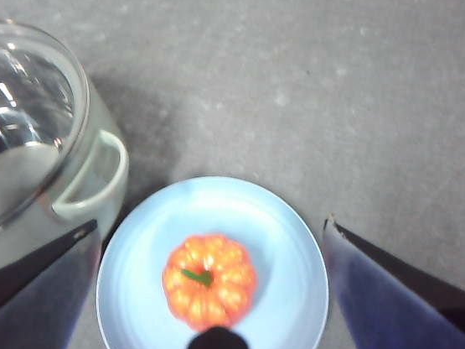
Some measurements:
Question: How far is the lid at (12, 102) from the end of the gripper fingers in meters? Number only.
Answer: 0.339

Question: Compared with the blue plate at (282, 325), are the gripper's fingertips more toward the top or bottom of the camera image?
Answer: top

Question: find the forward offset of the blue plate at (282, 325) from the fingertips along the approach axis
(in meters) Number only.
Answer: 0.136

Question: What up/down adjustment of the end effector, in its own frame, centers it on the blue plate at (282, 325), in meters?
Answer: 0.181 down

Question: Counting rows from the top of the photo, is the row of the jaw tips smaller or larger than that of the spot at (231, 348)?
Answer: smaller

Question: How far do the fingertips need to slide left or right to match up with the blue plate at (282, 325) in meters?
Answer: 0.061 right

